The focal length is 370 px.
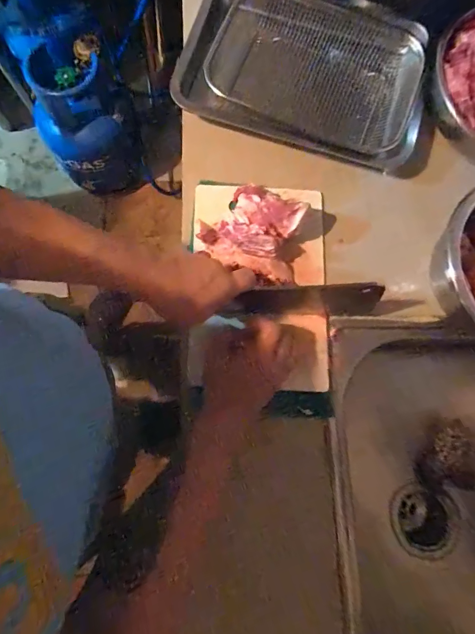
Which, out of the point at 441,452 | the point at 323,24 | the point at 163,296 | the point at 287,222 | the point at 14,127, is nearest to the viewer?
the point at 163,296

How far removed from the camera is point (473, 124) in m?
0.469

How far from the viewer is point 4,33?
85.3 cm

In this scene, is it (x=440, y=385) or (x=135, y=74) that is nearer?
(x=440, y=385)

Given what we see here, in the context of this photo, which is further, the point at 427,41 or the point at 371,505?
the point at 371,505

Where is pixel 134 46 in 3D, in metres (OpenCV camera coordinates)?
(-0.308, -0.809, 0.944)

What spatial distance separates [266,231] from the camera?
46.2 cm

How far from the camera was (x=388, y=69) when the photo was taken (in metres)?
0.543

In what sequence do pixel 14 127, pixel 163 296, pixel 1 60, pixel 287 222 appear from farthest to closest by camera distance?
pixel 14 127 > pixel 1 60 > pixel 287 222 > pixel 163 296

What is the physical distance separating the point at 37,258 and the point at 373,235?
626 mm

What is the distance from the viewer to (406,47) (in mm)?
524

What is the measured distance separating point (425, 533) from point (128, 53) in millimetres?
1307

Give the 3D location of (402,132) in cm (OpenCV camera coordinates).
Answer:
(23.2, -27.0, 52.1)

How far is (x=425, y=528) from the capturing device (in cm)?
69.1

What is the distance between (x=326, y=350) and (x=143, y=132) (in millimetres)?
961

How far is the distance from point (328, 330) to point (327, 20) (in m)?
0.476

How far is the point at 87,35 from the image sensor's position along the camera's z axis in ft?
2.898

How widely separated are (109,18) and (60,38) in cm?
16.7

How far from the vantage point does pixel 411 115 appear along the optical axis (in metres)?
0.520

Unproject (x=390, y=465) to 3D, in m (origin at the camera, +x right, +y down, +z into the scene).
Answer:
(0.266, 0.253, 0.751)

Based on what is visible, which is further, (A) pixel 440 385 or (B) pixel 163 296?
(A) pixel 440 385

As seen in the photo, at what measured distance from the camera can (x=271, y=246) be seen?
0.467m

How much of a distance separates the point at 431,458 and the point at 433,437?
0.035m
